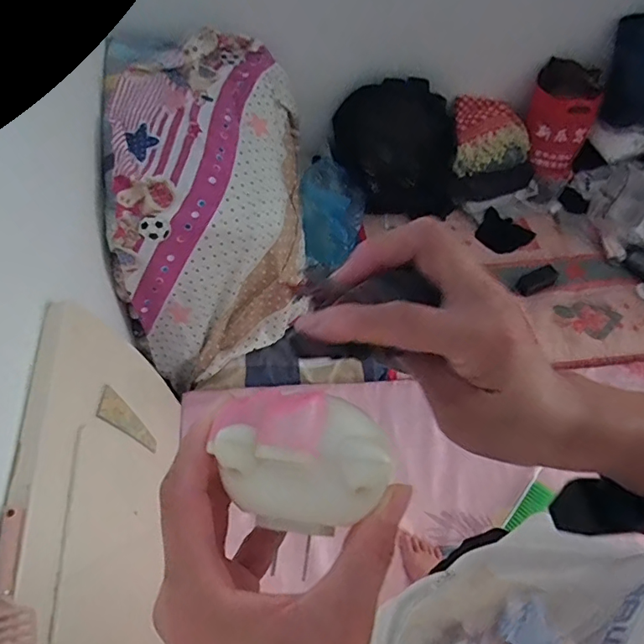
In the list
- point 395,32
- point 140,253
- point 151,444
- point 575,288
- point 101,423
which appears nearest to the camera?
point 101,423

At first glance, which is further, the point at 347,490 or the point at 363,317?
the point at 363,317

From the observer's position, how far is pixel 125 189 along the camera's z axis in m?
1.20

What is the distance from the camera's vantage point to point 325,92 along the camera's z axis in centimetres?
171.0

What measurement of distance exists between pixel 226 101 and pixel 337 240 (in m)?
0.49

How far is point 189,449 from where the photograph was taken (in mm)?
202

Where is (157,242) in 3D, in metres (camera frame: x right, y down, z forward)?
(-0.393, -0.189, 1.225)

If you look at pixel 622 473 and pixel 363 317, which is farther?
pixel 622 473

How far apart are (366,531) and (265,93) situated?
143.0 centimetres

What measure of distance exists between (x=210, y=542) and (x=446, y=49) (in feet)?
5.49

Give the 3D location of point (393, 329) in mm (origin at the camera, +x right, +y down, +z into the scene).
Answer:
(30, 3, 218)

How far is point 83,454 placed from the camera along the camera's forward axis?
0.85 meters

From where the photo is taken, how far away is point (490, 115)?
1719 millimetres

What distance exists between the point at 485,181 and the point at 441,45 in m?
0.48

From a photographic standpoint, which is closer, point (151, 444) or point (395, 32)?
point (151, 444)

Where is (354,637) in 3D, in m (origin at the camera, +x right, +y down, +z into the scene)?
(0.012, 0.113, 0.185)

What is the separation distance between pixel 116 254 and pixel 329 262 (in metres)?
0.62

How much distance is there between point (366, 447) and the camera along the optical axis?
193mm

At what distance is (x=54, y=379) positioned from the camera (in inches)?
32.37

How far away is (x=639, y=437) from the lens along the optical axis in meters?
0.26

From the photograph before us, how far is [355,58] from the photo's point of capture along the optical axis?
5.363 ft

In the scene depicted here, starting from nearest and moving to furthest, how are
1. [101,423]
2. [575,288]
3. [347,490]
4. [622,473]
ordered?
[347,490] → [622,473] → [101,423] → [575,288]

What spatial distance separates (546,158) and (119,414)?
5.258 ft
